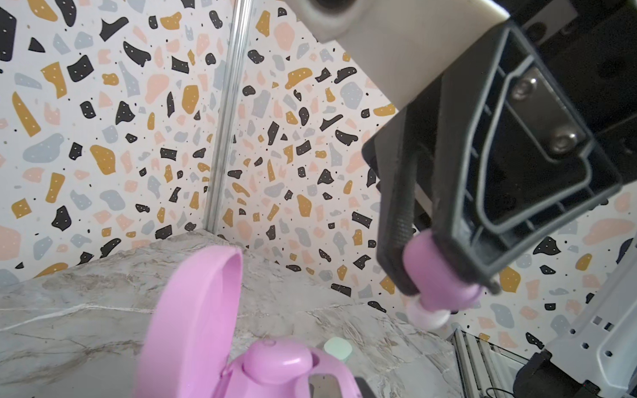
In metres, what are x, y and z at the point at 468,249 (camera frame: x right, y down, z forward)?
(0.035, 0.012, 0.072)

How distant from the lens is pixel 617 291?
1.141 feet

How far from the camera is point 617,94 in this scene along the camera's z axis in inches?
4.41

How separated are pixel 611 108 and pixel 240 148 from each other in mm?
805

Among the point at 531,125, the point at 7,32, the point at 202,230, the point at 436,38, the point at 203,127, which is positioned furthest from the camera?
the point at 202,230

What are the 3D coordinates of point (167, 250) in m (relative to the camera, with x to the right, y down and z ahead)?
(-0.365, 0.117, 0.640)

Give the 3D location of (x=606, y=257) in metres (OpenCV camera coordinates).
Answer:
(0.575, 0.115, 0.635)

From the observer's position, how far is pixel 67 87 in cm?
43.8

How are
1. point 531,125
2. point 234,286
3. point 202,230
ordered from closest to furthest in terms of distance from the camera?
point 234,286, point 531,125, point 202,230

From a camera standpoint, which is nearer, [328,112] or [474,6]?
[474,6]

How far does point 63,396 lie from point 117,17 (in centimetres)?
54.6

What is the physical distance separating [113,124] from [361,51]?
56.5 centimetres

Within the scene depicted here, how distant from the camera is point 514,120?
0.355 feet

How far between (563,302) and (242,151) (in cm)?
84.5

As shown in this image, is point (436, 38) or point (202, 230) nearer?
point (436, 38)

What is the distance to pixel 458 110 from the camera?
0.10 m

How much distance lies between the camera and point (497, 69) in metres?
0.10

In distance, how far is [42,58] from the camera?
0.40 m

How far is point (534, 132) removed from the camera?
0.360 feet

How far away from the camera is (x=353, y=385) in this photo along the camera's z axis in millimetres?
74

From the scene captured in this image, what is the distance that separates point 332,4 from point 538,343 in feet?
2.73

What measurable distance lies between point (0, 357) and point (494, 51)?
51.8 centimetres

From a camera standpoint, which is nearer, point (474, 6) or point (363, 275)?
point (474, 6)
